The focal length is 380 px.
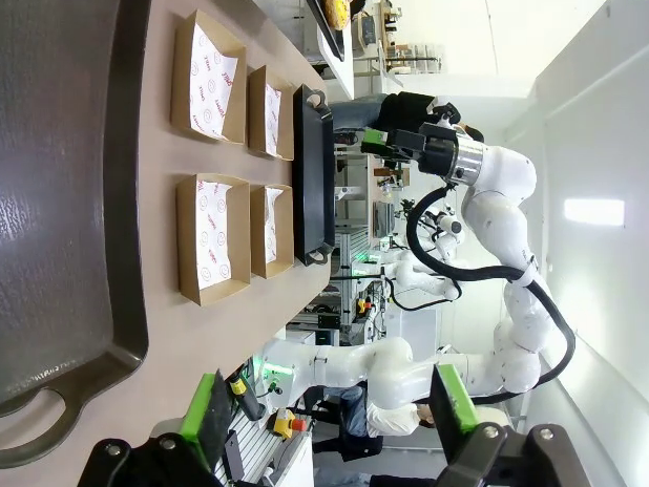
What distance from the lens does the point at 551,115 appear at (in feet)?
10.538

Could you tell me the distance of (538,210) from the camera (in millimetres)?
3747

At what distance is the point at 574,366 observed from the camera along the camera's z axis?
2.718 meters

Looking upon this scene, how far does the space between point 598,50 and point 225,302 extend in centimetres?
316.3

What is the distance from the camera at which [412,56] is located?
4297mm

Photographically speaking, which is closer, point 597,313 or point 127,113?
point 127,113

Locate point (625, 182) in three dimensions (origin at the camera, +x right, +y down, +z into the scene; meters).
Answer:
(2.090, -0.441, 2.033)

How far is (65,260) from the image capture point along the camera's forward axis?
243 millimetres

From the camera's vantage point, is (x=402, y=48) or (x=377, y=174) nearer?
(x=377, y=174)

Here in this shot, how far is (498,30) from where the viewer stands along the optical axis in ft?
12.788

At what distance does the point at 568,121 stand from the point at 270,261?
3404 mm

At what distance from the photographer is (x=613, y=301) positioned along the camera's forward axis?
7.180 ft

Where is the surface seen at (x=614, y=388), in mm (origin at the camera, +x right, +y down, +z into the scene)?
(2077, 1025, 2004)

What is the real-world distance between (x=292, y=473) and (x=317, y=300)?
1.639 m

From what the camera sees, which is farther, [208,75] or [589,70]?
[589,70]

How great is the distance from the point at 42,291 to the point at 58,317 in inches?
1.00

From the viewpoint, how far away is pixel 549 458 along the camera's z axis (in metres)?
0.080
